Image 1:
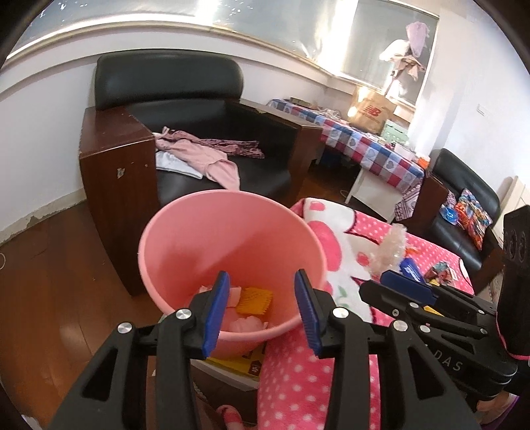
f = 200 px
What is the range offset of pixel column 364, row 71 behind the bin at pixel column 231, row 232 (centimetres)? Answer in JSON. {"answer_cm": 109}
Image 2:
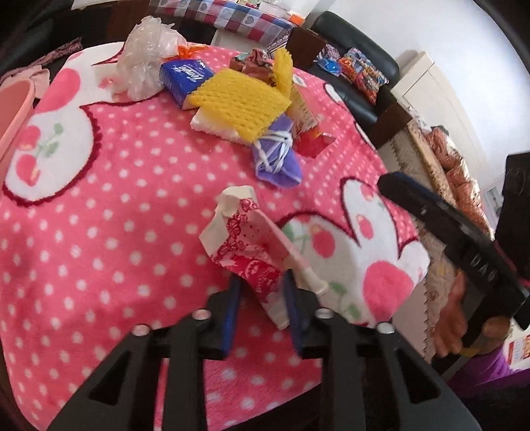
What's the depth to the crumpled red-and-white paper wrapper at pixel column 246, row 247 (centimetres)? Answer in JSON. {"answer_cm": 12}
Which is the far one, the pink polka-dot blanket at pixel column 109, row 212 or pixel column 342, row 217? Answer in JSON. {"answer": "pixel column 342, row 217"}
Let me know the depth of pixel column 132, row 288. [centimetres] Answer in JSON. {"answer_cm": 10}
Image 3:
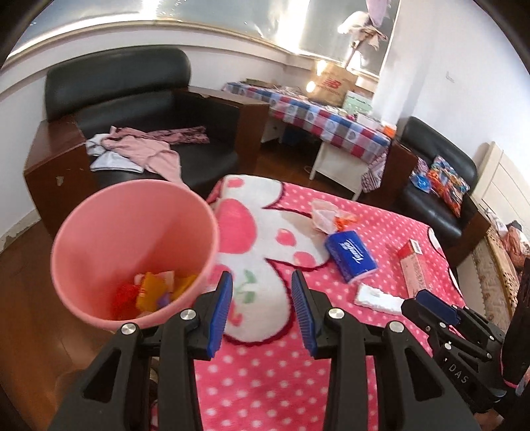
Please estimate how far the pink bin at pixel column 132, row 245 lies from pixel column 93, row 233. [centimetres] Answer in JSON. {"answer_cm": 9}
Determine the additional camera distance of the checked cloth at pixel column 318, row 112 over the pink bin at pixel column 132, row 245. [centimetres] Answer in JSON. {"answer_cm": 83}
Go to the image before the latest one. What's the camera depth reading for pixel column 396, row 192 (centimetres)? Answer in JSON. {"answer_cm": 12}
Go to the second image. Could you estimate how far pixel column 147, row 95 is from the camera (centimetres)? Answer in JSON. {"answer_cm": 15}
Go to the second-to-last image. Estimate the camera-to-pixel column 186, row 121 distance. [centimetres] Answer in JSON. {"answer_cm": 17}
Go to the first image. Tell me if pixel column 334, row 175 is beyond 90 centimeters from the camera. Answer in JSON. {"answer": true}
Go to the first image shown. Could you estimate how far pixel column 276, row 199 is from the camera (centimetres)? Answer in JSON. {"answer_cm": 82}
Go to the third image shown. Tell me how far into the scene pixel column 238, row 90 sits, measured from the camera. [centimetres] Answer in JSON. {"answer_cm": 134}
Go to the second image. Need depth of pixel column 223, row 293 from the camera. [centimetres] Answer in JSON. {"answer_cm": 10}
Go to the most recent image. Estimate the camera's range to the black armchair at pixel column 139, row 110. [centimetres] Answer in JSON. {"answer_cm": 71}
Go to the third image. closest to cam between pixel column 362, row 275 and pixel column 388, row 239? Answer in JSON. {"answer": "pixel column 362, row 275"}
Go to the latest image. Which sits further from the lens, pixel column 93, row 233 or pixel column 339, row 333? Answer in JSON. {"answer": "pixel column 93, row 233"}
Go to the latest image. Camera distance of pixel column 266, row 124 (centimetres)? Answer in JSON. {"answer_cm": 152}
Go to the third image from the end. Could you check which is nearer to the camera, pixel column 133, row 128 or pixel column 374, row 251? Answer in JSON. {"answer": "pixel column 374, row 251"}
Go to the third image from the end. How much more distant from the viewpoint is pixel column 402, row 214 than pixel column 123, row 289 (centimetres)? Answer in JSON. {"answer_cm": 50}
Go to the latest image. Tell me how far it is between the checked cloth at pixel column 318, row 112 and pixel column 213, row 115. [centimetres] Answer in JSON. {"answer_cm": 73}
